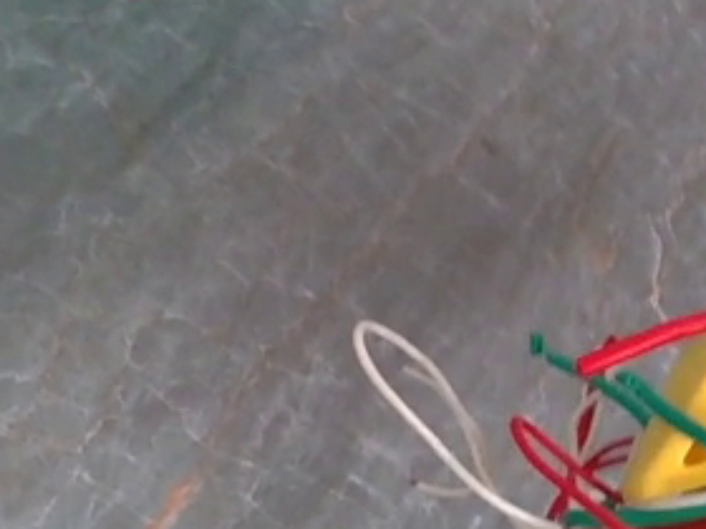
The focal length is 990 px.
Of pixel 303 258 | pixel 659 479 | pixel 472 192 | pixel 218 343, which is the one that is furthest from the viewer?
pixel 472 192

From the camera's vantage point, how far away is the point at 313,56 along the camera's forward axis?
1.232 feet

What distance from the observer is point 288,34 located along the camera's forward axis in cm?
37.5

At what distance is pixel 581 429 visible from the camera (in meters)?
0.35

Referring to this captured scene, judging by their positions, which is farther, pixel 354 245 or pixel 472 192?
pixel 472 192

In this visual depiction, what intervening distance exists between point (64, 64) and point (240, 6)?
0.238 feet

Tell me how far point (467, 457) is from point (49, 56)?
0.647 ft

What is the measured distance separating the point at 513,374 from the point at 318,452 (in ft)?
0.27

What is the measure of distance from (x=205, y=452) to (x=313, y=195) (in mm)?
101

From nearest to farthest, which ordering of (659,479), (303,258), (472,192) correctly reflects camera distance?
(659,479)
(303,258)
(472,192)

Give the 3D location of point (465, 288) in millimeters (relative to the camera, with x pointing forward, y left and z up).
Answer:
(364, -41, -9)

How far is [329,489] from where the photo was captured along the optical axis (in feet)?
1.04

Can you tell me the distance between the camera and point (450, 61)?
400 millimetres

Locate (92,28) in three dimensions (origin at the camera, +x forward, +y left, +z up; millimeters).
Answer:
(344, 91, 82)

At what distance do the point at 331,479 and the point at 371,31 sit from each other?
0.18 meters

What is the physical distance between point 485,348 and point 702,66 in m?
0.19

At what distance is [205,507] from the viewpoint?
30.0 cm

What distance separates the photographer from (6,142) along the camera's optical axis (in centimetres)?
31.7

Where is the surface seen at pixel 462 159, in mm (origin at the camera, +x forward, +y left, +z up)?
(385, -42, 40)

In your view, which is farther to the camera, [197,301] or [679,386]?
[197,301]

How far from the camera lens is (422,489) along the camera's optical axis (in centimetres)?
32.9

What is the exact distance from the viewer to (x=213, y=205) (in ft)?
1.11
